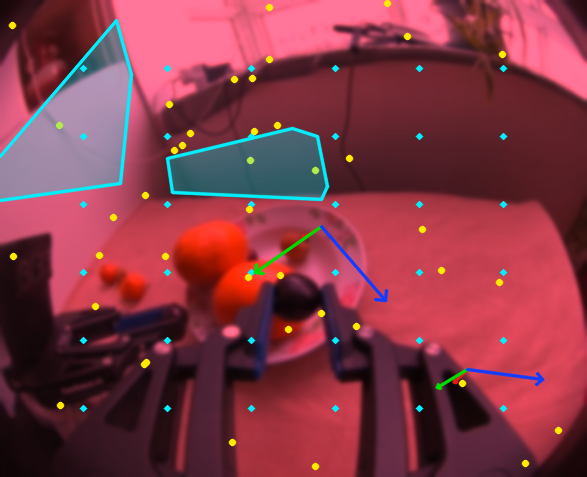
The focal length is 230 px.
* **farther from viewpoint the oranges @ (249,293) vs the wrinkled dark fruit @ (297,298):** The oranges.
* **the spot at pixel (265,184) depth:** 50.4cm.
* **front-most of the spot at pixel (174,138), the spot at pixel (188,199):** The spot at pixel (188,199).
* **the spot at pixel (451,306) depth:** 15.5cm.
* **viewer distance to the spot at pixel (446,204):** 23.7cm.
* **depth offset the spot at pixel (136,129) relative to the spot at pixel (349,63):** 16.0cm.
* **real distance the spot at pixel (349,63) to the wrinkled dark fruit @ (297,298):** 35.5cm.
